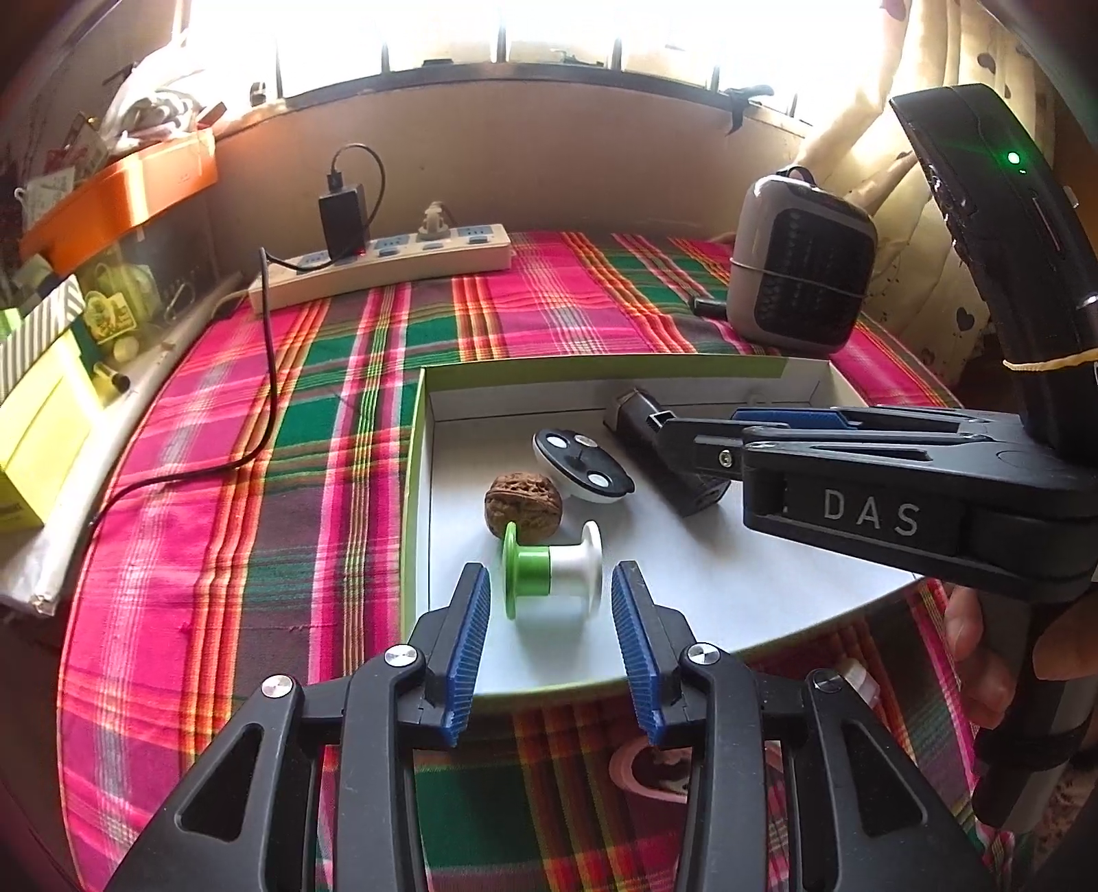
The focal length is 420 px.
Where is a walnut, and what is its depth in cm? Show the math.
Position in the image: (520, 497)
Edge pixels: (484, 508), (561, 508)
Span in pixels = 561 - 484 = 77 px
Physical span ≈ 2.9 cm
Distance = focal length * physical span / span in pixels = 420 * 2.9 / 77 = 15.8 cm
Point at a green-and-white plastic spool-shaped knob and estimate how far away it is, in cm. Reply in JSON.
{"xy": [535, 571], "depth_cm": 13.2}
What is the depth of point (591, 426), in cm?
21.4
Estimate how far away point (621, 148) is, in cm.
41.0
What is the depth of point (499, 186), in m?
0.43
